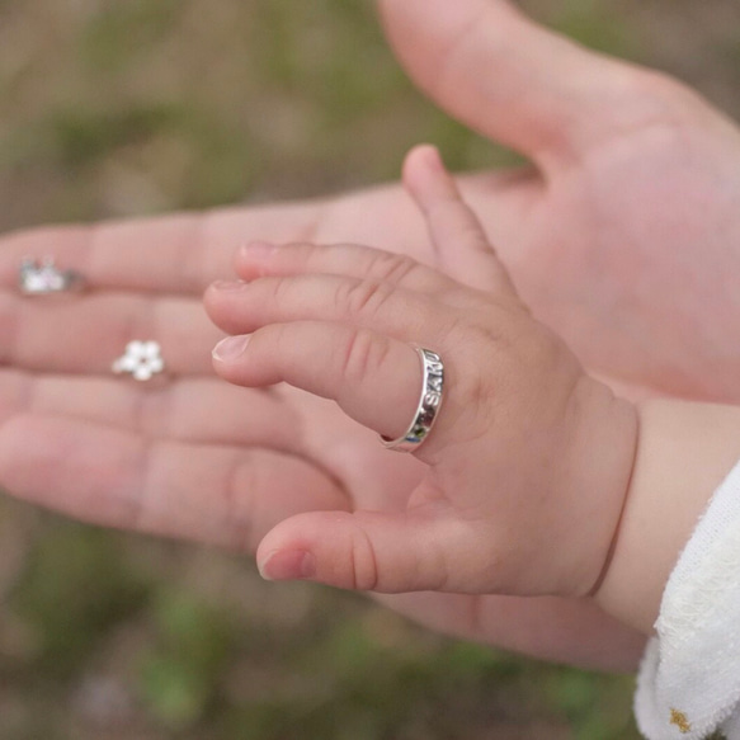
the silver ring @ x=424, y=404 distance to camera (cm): 17.6
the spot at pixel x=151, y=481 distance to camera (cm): 21.2
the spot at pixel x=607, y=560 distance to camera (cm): 19.3
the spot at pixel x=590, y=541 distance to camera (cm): 18.9
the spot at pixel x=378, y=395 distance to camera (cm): 17.6
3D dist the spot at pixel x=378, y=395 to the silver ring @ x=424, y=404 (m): 0.006
